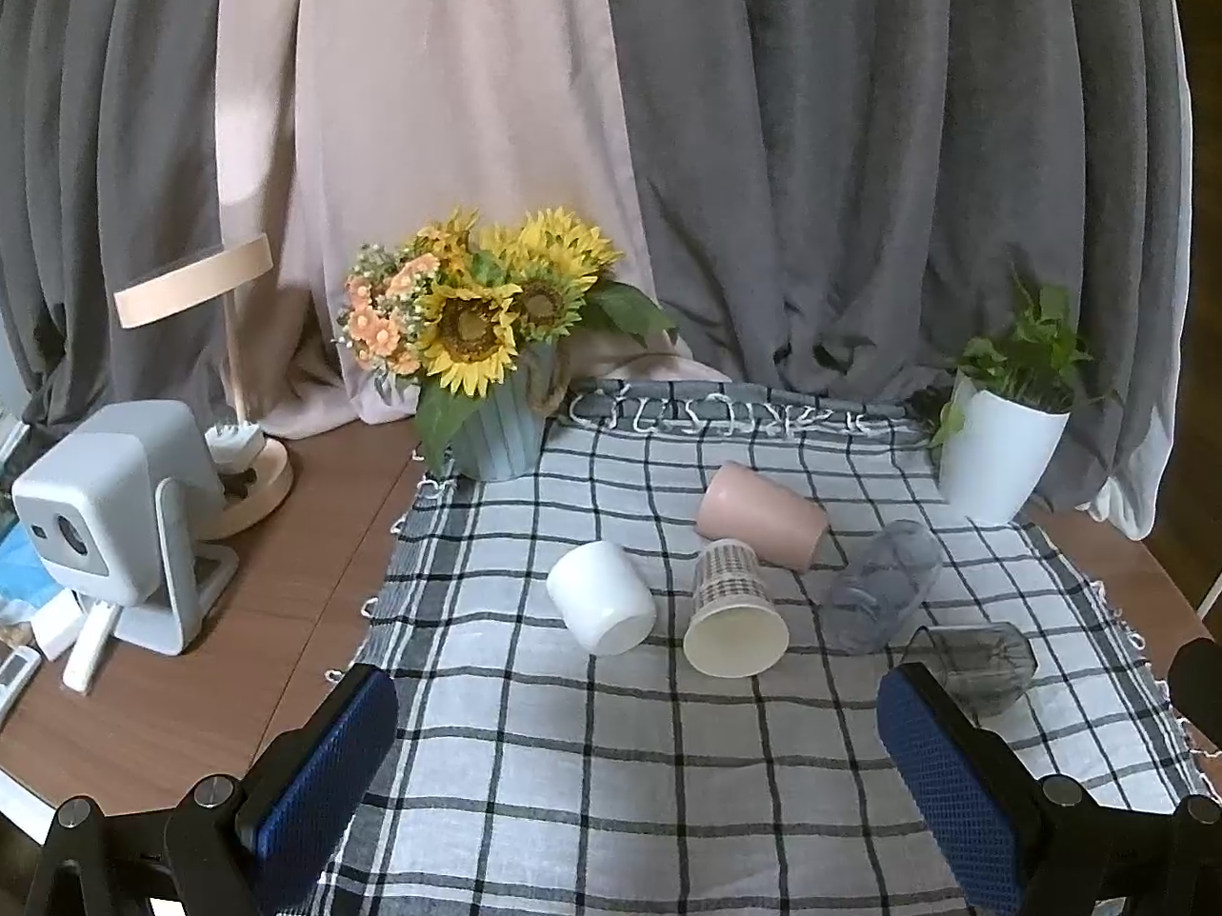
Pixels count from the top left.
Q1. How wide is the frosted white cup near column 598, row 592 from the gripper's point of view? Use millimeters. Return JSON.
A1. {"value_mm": 61}

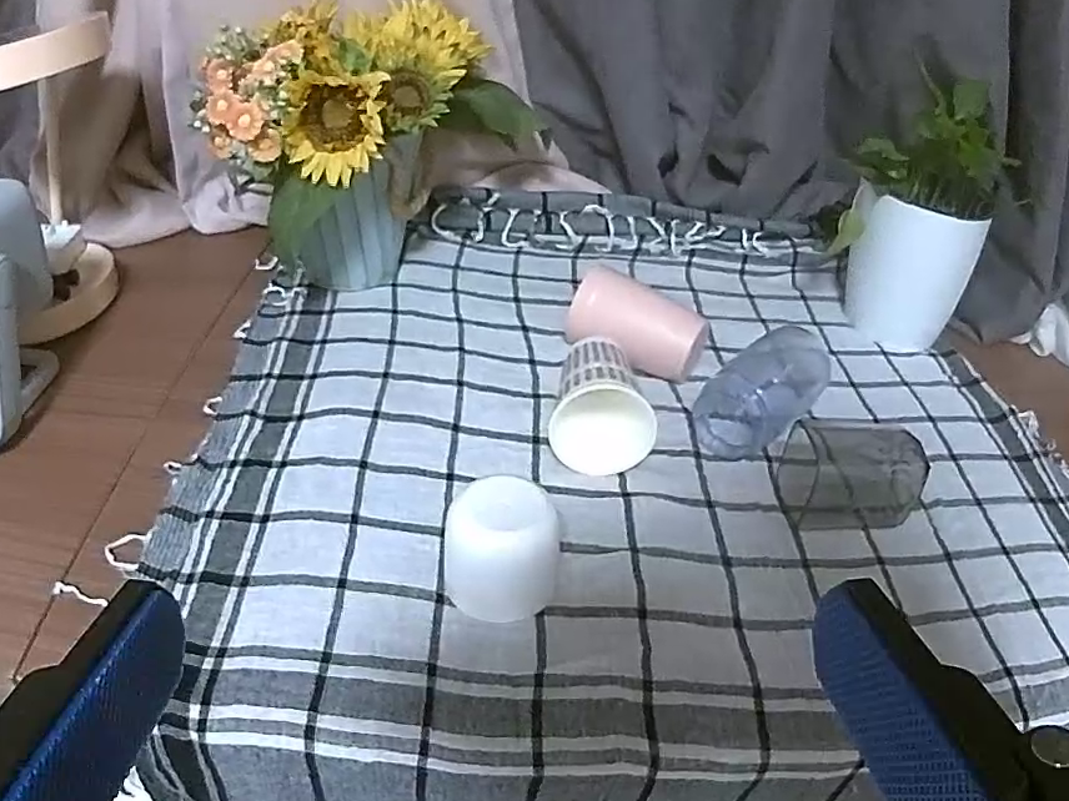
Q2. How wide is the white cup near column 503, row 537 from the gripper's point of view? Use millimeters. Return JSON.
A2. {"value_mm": 62}

